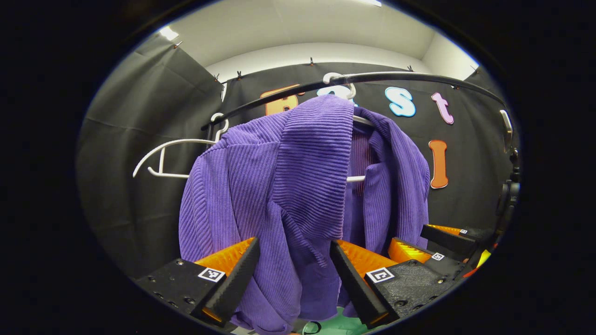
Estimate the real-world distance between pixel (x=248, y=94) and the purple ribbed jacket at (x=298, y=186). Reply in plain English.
Somewhere around 99.9 centimeters.

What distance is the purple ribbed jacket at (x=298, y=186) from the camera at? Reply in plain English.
I'd say 13.2 centimeters.

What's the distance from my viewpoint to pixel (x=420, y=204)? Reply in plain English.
Approximately 14.6 centimeters.

